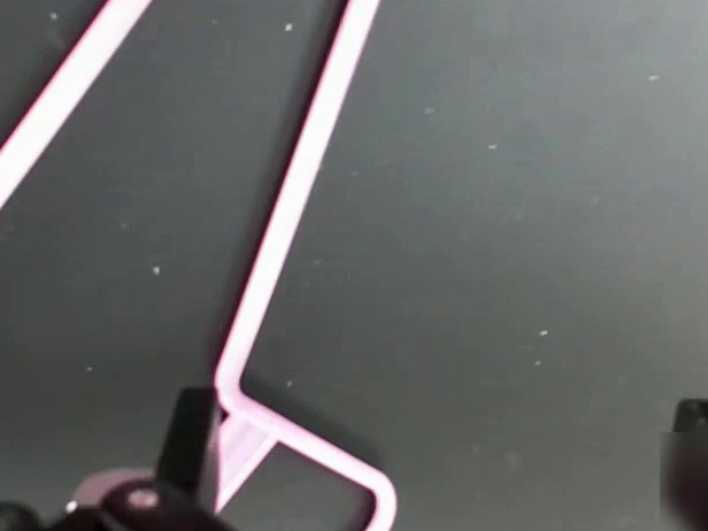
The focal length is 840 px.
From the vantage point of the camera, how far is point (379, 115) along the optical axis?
240 millimetres

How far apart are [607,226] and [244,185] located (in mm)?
148

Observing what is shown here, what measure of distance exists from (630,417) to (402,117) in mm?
203

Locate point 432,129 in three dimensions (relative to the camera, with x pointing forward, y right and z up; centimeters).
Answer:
(25.2, 2.2, 3.9)

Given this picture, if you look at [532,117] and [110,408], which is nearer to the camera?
[110,408]

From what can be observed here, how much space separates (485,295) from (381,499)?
0.086m

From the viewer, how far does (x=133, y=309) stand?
0.224 metres

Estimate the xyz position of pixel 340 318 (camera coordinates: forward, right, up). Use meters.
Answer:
(0.265, -0.004, -0.017)

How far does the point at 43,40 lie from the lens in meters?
0.186

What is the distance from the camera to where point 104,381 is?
0.751ft

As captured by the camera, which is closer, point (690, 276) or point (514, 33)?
point (514, 33)

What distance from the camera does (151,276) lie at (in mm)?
223

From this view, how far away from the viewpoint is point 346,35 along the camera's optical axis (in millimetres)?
224

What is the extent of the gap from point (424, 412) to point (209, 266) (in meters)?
0.111

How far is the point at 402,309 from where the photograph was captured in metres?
0.277

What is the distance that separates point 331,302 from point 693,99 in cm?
14.9

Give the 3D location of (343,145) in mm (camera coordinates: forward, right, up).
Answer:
(238, -3, 33)

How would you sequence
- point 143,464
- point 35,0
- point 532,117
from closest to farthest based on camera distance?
point 35,0
point 143,464
point 532,117

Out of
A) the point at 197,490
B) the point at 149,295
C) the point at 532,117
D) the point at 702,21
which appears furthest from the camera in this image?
the point at 702,21

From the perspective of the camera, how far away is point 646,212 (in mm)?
320

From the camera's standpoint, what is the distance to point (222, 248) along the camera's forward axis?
0.231 meters

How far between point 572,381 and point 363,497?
0.327 ft

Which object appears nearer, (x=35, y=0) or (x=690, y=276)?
(x=35, y=0)
